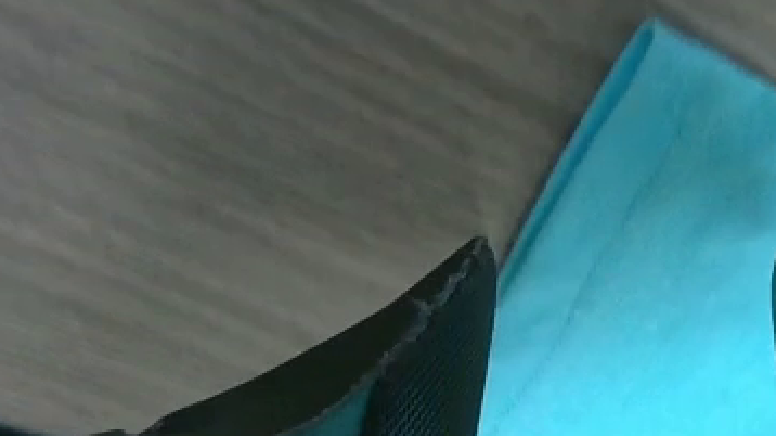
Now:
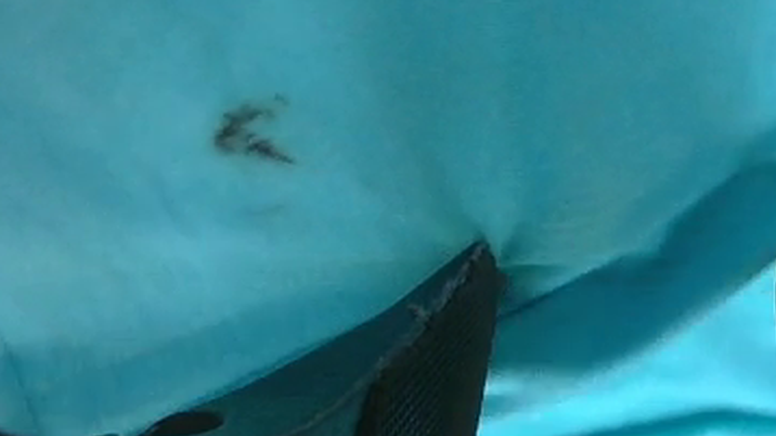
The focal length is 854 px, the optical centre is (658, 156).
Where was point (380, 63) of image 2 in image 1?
out of view
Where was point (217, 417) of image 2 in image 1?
on the gripper
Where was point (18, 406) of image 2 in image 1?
out of view
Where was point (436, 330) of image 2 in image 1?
on the gripper
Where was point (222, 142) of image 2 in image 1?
out of view
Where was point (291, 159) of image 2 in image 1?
out of view
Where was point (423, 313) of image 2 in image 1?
on the gripper
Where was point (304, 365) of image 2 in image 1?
on the gripper
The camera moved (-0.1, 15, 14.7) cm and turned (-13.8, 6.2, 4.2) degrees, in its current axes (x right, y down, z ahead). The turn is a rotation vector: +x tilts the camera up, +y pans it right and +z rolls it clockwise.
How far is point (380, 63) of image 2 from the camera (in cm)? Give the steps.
Same point in image 1: out of view, so can't triangulate
Depth: about 12.3 cm
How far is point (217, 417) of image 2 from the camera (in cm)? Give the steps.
Same point in image 1: it moves with the camera, so can't triangulate
Depth: about 7.5 cm
